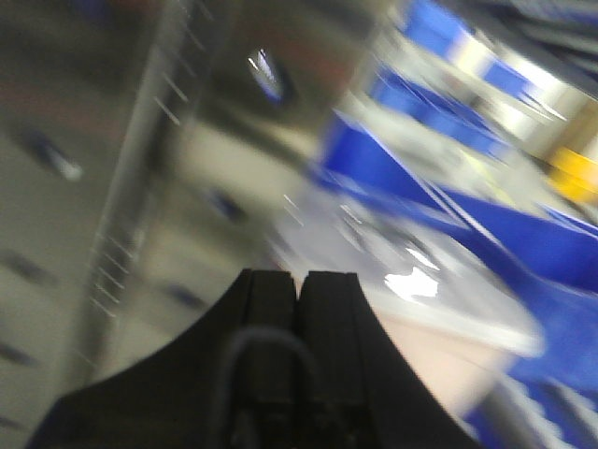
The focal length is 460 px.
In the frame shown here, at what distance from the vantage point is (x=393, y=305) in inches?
16.93

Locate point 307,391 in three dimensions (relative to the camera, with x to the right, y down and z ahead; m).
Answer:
(0.003, 0.031, 0.076)

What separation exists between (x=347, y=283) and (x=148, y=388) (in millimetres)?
52

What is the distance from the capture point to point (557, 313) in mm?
623

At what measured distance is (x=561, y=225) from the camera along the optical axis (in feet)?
3.030

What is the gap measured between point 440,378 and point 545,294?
0.212 meters

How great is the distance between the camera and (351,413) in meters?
0.070

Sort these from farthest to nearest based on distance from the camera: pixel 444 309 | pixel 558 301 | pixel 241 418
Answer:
pixel 558 301 > pixel 444 309 > pixel 241 418

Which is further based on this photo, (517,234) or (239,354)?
(517,234)

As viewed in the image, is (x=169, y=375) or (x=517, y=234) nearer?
(x=169, y=375)

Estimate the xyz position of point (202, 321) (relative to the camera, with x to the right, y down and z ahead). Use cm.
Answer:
(-1.7, 2.3, 9.1)

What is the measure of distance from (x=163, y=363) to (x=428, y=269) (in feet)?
1.555

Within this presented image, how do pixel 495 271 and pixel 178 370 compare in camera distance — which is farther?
pixel 495 271

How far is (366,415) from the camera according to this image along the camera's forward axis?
0.225 feet

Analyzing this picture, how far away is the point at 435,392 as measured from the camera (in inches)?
19.96

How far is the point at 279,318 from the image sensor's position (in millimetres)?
94

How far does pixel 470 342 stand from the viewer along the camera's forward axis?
0.469 m

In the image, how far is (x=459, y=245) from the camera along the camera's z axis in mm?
647

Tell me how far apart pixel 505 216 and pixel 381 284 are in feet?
1.952

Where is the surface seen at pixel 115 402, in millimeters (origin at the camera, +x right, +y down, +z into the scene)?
(-24, 27, 64)

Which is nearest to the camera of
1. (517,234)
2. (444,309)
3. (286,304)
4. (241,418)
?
(241,418)
